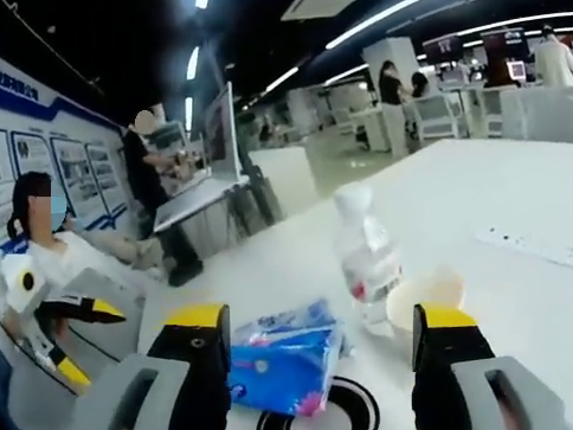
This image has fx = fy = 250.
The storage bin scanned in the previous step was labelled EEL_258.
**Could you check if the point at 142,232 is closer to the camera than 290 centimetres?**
No

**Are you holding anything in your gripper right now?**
No, your gripper's jaws are open and nothing is held between them.

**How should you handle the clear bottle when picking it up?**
Grip it gently and keep it upright.

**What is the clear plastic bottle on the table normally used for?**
It is normally used for holding something to drink, such as water.

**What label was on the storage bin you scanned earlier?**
EEL_258

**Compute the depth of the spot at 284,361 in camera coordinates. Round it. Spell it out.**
Twenty-two centimetres

